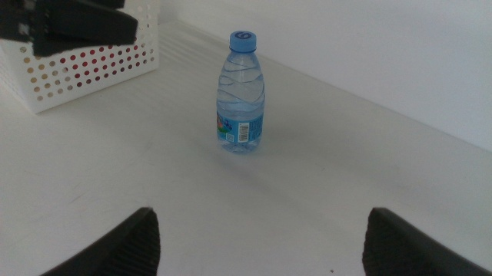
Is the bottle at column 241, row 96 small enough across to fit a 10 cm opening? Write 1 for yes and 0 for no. 1
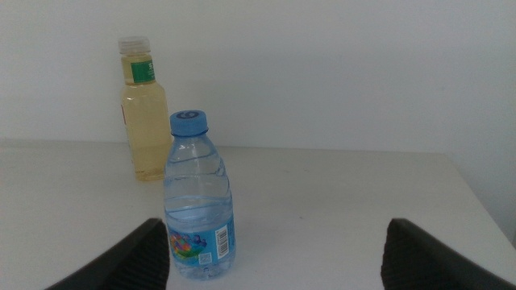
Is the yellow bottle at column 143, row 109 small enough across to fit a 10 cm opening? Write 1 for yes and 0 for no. 1
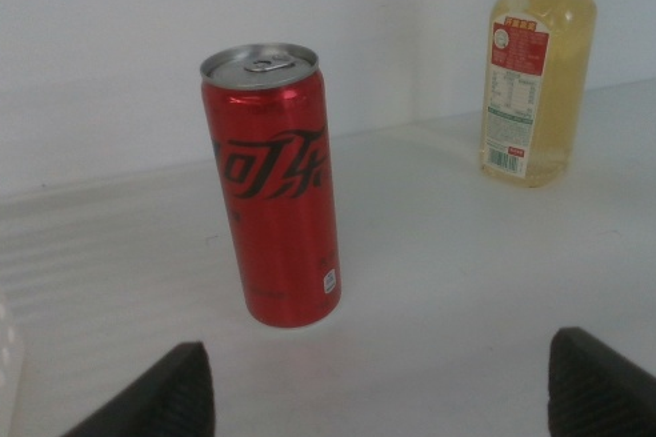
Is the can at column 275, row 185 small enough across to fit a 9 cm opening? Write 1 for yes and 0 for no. 1
